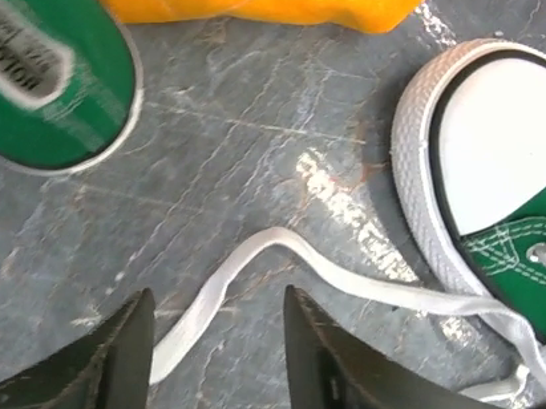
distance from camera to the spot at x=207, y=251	213 mm.
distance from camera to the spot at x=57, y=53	130 mm.
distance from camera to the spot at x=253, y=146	217 mm.
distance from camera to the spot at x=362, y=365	93 mm.
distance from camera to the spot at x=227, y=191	215 mm.
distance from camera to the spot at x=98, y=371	85 mm.
